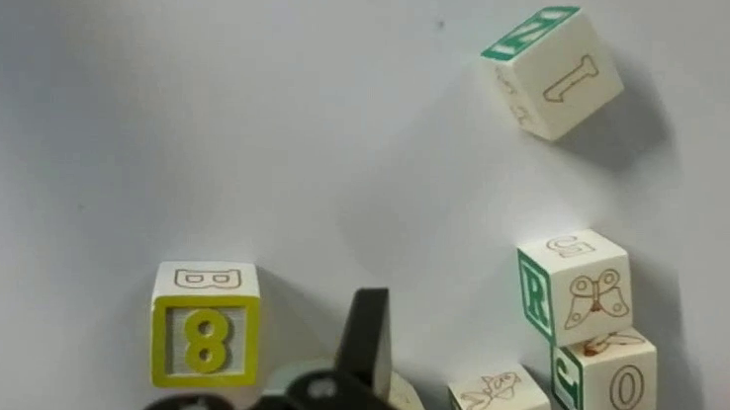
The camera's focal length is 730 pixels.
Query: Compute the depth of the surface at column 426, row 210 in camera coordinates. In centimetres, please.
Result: Somewhere near 25.7 cm.
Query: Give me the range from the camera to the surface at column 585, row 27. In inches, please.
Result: Roughly 8.7 in.
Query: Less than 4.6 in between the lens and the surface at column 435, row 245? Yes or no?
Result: no
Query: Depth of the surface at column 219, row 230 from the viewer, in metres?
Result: Looks like 0.247 m.
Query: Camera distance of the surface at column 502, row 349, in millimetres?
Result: The surface at column 502, row 349 sits about 277 mm away.
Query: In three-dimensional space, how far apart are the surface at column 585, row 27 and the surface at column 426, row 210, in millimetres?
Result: Estimated: 82 mm.
